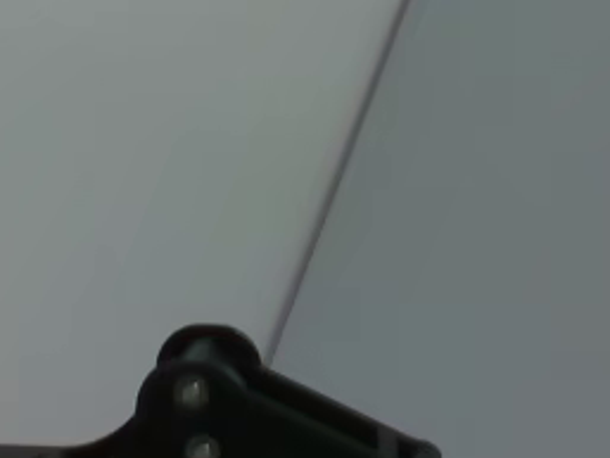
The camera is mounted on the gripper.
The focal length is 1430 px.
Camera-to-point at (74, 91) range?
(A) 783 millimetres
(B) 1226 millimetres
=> (A)
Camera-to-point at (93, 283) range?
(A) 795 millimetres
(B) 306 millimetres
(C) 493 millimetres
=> (A)
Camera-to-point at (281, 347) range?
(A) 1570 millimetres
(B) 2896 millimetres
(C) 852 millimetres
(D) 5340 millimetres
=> (C)
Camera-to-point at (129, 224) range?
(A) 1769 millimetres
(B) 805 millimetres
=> (B)
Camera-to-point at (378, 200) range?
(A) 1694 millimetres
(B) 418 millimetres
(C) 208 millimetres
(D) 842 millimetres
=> (D)
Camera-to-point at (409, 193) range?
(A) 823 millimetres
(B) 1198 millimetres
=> (A)
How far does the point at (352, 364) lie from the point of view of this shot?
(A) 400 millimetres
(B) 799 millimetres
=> (B)
